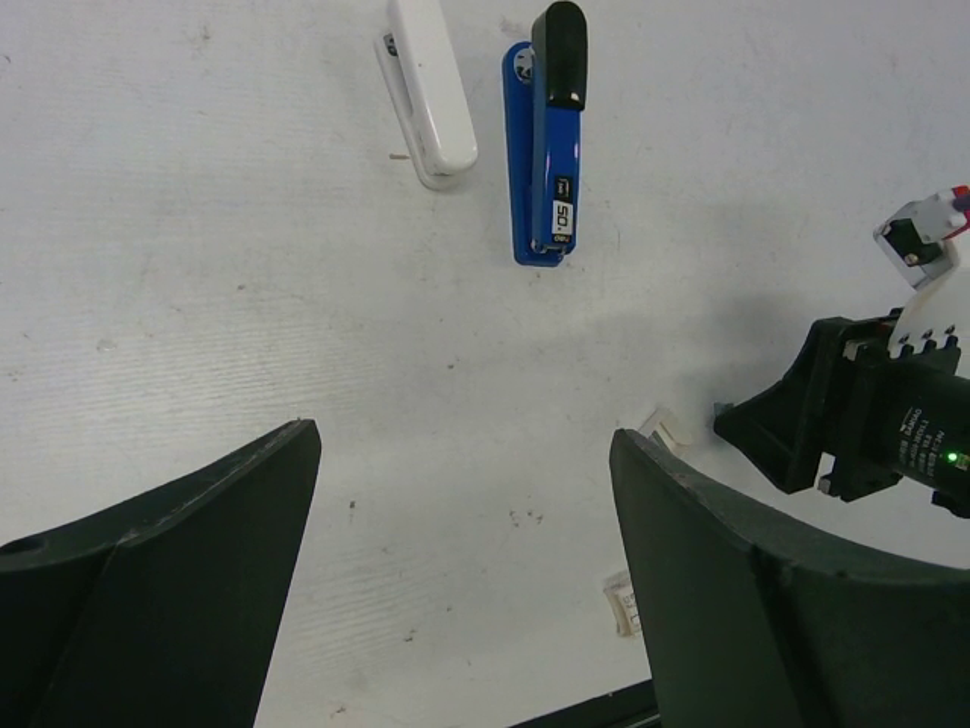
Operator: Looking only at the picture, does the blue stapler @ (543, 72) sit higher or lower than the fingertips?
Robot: higher
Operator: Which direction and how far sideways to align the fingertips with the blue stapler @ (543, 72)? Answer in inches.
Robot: right by 1.4 inches
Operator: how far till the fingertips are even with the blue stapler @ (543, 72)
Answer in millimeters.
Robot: 270 millimeters
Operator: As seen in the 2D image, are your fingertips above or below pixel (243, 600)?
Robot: above
